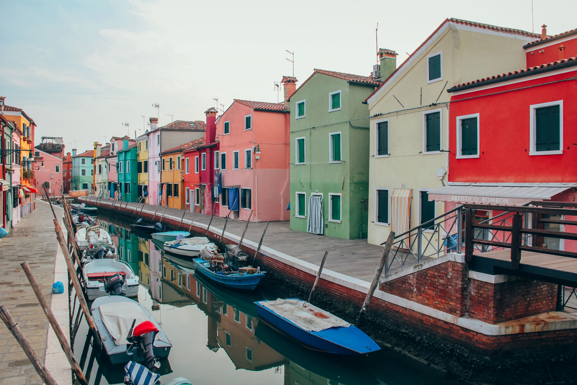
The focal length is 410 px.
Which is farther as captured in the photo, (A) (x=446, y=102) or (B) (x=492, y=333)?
(A) (x=446, y=102)

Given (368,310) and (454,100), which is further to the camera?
(454,100)

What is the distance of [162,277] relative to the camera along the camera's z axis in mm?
19109

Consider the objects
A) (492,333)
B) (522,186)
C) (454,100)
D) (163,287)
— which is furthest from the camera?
(163,287)

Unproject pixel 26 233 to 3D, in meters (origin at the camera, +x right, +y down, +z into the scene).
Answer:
(-13.91, 2.17, 21.69)

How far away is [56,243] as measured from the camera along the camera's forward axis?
18422mm

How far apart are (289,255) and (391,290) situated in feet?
18.1

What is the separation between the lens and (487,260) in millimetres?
7824

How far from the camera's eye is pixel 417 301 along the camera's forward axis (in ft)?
29.8

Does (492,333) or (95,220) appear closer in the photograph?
(492,333)

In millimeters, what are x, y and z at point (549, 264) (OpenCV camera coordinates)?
(4745, 1304, 7410)

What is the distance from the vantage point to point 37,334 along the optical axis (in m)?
7.72

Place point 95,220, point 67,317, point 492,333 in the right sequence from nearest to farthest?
point 492,333 < point 67,317 < point 95,220

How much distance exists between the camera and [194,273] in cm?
1920

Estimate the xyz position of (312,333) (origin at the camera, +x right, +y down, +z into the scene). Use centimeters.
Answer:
(55, 325, 942)

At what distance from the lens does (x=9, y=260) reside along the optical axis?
1395 centimetres

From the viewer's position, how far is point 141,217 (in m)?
35.2

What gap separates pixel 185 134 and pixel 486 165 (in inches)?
1310

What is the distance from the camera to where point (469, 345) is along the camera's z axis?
796cm

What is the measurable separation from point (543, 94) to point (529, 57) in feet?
15.7

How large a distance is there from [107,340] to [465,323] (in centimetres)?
775

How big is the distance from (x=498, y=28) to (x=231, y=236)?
13987mm

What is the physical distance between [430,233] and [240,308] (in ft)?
23.1
